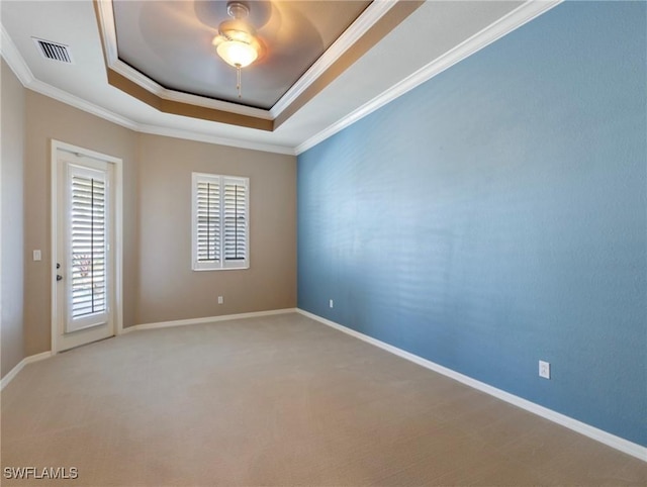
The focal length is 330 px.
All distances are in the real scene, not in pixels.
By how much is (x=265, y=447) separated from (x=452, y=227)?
236 cm

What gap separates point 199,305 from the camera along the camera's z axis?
17.4 feet

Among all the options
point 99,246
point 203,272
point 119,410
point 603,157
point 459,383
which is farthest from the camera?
point 203,272

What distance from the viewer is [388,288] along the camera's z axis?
392 cm

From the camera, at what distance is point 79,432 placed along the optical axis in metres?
2.20

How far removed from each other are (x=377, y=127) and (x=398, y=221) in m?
1.21

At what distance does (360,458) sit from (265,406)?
2.97 ft

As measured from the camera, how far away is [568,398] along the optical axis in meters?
2.27

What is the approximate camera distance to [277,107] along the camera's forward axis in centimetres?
475

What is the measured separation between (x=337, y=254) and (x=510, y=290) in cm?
264

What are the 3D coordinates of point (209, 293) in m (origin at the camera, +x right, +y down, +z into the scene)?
(-1.84, 0.81, 5.38)

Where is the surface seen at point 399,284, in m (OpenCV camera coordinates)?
(0.86, 0.46, 3.74)

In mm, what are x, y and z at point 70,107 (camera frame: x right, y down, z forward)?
(-2972, -1596, 3889)

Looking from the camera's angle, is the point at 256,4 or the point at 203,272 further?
the point at 203,272

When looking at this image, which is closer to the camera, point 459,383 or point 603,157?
point 603,157

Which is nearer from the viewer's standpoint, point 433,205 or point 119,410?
point 119,410

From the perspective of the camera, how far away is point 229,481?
1.77m

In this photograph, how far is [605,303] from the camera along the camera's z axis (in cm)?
211

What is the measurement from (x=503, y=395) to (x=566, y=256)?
1.22 m

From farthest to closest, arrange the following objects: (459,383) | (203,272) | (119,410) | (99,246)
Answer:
(203,272), (99,246), (459,383), (119,410)

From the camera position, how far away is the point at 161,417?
94.8 inches

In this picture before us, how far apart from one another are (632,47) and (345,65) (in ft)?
7.10

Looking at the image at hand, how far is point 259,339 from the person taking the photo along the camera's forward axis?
4336 mm
